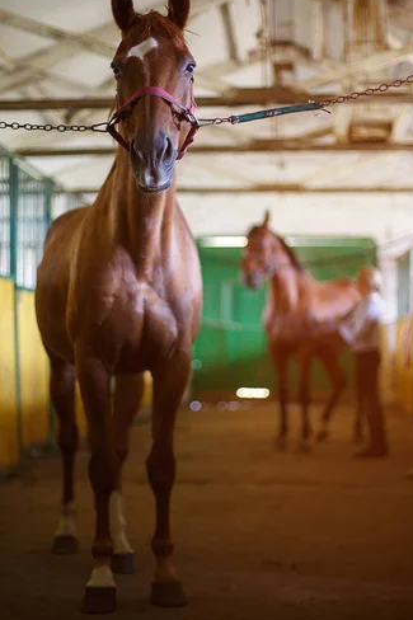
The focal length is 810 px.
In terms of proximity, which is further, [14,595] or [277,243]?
[277,243]

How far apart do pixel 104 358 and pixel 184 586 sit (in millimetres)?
1026

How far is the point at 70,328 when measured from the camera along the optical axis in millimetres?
3357

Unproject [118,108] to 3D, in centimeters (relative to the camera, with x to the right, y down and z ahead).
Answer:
(-32, -74, 295)

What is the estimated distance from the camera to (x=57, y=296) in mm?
3996

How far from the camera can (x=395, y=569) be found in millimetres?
3686

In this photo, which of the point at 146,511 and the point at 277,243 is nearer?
the point at 146,511

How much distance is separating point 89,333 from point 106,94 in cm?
802

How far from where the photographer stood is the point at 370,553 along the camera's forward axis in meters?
4.00

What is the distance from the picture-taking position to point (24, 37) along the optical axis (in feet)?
29.0

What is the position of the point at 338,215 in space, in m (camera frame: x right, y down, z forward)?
(2.62, -1.88, 16.06)

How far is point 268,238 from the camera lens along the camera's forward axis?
29.3 feet

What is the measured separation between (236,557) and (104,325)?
1.45 meters

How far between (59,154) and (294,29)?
368 centimetres

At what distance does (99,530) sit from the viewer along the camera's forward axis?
3.28 metres

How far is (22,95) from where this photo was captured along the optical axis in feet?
35.2

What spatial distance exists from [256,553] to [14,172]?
4.15 meters

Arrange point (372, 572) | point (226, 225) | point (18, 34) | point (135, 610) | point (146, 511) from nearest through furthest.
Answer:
point (135, 610)
point (372, 572)
point (146, 511)
point (18, 34)
point (226, 225)

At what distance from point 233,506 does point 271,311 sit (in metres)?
4.17

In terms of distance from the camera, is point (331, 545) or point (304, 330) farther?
point (304, 330)

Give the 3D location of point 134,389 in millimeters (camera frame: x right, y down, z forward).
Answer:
(-391, 428, 4373)

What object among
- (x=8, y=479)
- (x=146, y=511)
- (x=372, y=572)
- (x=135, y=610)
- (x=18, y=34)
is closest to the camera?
(x=135, y=610)

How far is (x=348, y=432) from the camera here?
10.3m
